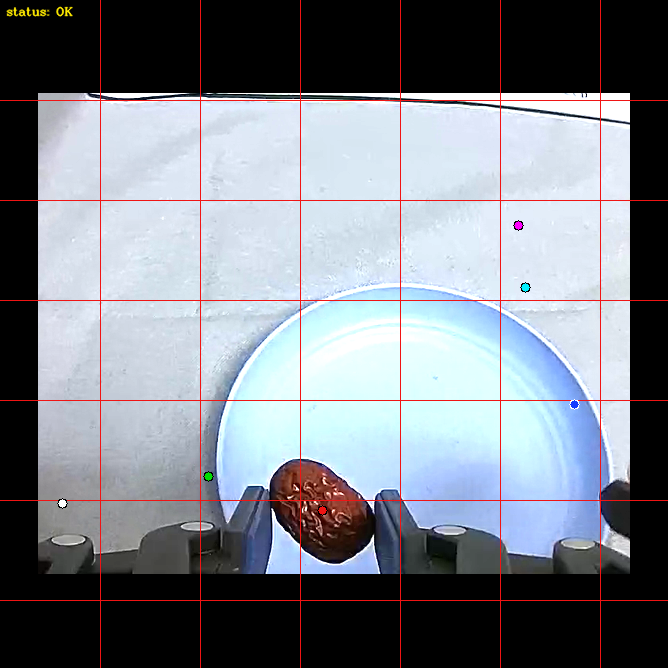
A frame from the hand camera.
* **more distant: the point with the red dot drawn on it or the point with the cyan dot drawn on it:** The point with the cyan dot drawn on it
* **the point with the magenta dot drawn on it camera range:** 0.393m
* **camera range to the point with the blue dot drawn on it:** 0.302m
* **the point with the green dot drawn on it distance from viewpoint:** 0.280m
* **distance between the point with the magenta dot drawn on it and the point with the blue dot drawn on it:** 0.146m
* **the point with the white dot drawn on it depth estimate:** 0.262m
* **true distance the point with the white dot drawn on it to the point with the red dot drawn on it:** 0.186m
